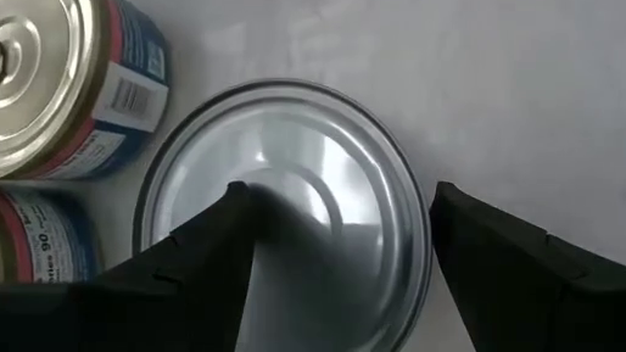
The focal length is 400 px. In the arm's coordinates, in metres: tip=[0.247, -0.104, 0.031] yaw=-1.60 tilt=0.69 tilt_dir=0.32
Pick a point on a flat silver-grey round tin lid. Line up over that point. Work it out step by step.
Flat silver-grey round tin lid: pixel (283, 200)
Going straight down, the gripper lands at: (342, 205)
Gap right in the image ≈ -0.015 m
Gap up in the image ≈ 0.002 m
Image right, in the arm's axes = (cos(yaw), sin(yaw)) = (cos(-1.60), sin(-1.60)) = (-0.029, -1.000)
Image up, in the arm's axes = (-sin(yaw), cos(yaw)) = (1.000, -0.029)
Move = gap right * image right + gap up * image up = -0.015 * (-0.029, -1.000) + 0.002 * (1.000, -0.029) = (0.002, 0.015) m
New position = tip + move = (0.247, -0.104) + (0.002, 0.015) = (0.249, -0.089) m
Distance to move = sqrt(0.002^2 + 0.015^2) = 0.015 m
Already lined up (within 0.02 m)? 0.015 < 0.02, so yes
